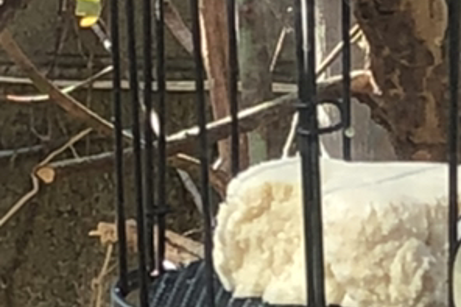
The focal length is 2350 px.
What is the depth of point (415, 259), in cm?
90.8
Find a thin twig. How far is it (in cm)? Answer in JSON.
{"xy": [226, 123], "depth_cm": 109.2}
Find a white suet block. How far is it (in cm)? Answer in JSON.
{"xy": [354, 232], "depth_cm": 91.0}
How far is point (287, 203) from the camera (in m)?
0.94
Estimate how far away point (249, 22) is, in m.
1.23
